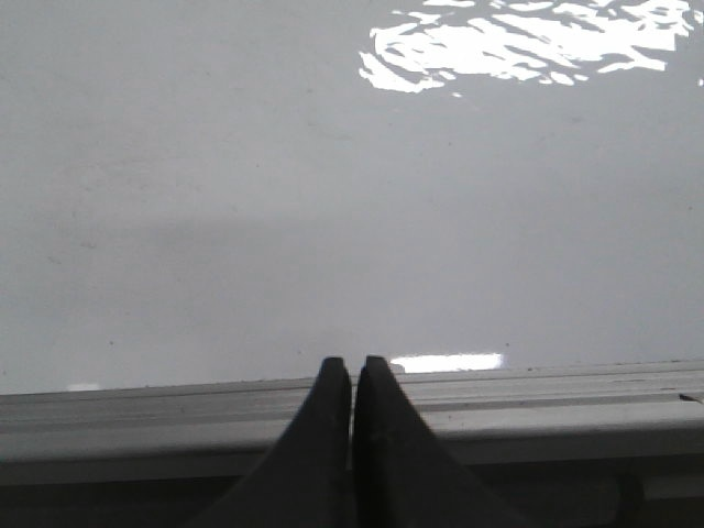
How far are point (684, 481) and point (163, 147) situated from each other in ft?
0.613

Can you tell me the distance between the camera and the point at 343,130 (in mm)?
179

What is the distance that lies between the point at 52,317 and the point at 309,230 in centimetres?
8.7

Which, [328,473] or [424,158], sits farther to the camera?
[424,158]

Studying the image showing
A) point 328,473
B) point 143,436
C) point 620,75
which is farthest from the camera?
point 620,75

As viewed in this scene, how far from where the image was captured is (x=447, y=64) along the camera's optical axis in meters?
0.181

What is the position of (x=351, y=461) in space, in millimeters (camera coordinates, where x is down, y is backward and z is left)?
(43, -106, 0)

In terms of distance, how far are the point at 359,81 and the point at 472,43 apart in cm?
4.0

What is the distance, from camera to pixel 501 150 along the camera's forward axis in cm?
17.5

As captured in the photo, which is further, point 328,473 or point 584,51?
point 584,51

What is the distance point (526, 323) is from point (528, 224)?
1.21 inches

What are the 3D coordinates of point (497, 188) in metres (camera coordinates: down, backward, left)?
(-0.017, -0.173, -0.046)

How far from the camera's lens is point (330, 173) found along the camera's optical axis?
0.580ft

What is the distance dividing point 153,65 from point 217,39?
2.3cm

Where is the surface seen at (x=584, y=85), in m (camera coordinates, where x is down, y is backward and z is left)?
(-0.051, -0.178, -0.076)

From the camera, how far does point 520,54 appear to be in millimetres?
181

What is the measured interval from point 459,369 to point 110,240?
119mm

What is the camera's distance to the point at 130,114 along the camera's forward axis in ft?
0.601

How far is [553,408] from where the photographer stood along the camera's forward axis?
0.163 m

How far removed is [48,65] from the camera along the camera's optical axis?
186 mm

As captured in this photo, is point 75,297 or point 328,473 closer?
point 328,473

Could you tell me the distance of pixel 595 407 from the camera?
0.163 m

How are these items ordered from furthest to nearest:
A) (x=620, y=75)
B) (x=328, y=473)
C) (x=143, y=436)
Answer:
(x=620, y=75)
(x=143, y=436)
(x=328, y=473)
